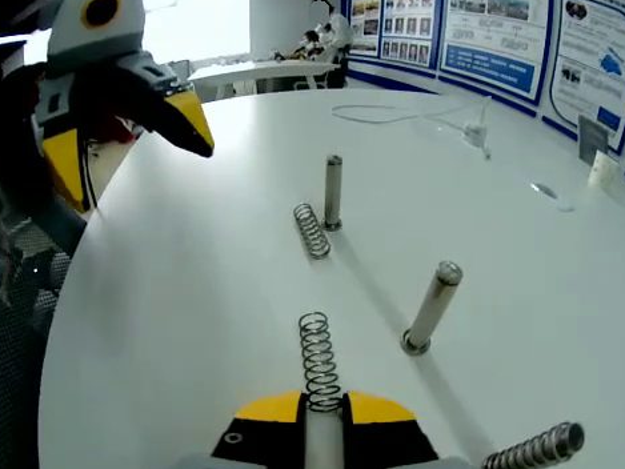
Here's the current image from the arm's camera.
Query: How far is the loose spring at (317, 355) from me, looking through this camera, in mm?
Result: 137 mm
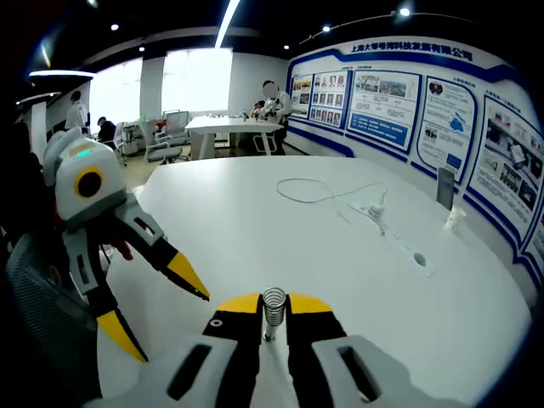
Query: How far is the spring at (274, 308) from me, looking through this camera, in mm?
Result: 111 mm
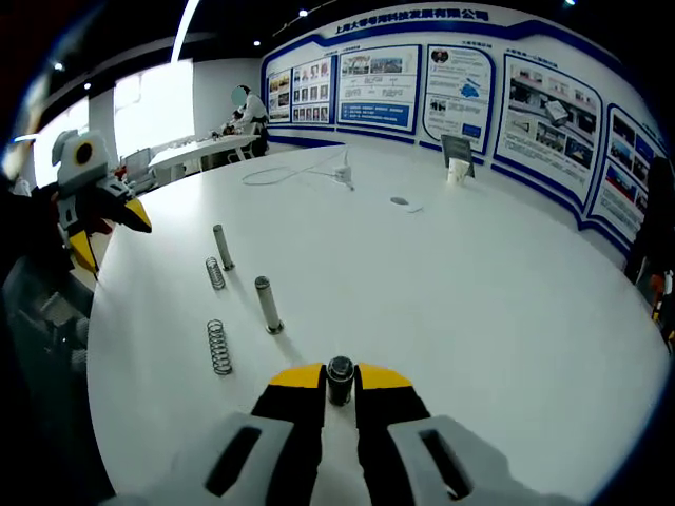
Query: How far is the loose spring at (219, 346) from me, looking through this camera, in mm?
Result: 165 mm
